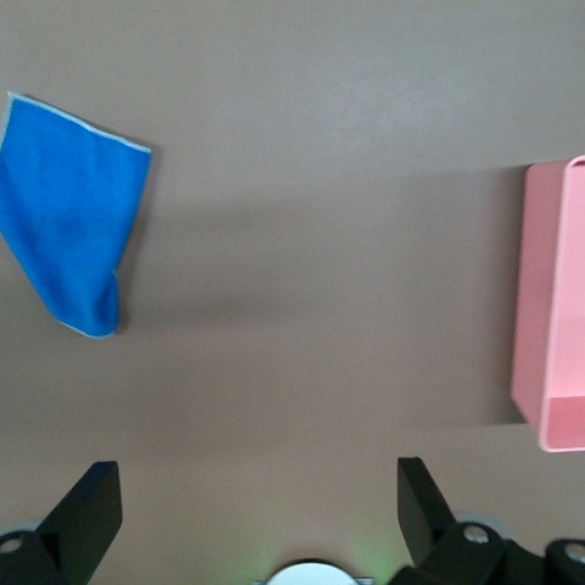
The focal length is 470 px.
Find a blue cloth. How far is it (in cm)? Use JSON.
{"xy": [62, 185], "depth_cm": 55.2}
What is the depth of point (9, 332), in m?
0.608
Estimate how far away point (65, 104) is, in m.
0.527
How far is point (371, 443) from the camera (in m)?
0.643
